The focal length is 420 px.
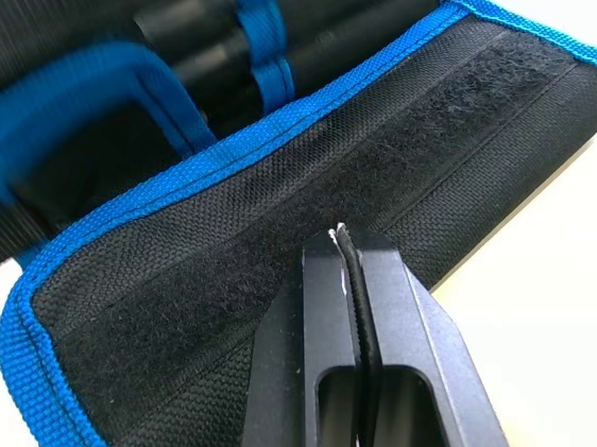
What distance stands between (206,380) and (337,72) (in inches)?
3.71

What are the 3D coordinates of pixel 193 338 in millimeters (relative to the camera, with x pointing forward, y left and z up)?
(89, 22, -24)

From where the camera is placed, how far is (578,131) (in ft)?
0.402

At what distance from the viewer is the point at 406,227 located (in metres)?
0.107

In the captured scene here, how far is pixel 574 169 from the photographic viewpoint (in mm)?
122

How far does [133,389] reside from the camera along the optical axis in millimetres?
84

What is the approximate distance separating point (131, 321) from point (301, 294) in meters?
0.043

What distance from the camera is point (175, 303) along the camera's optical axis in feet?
0.303

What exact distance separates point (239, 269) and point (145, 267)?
0.022m

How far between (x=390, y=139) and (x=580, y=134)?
0.197 ft

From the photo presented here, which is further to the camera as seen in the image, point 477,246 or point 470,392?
point 477,246

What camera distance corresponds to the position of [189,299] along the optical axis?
0.093 m

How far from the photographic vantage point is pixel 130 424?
80 mm

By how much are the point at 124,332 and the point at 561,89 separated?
0.455ft

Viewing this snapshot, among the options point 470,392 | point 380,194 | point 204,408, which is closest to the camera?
point 470,392

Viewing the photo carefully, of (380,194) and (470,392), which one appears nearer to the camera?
(470,392)

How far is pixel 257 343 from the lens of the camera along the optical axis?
65 millimetres

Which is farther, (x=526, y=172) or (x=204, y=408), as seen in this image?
(x=526, y=172)

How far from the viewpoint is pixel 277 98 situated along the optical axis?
12.2 cm

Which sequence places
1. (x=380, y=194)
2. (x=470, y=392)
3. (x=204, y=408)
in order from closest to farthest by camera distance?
(x=470, y=392) < (x=204, y=408) < (x=380, y=194)

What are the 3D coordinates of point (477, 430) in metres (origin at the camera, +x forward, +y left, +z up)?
(0.052, -0.022, -0.026)

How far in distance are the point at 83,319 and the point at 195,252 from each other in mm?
28

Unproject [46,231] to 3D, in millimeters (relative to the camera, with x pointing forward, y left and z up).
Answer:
(106, 65, -2)
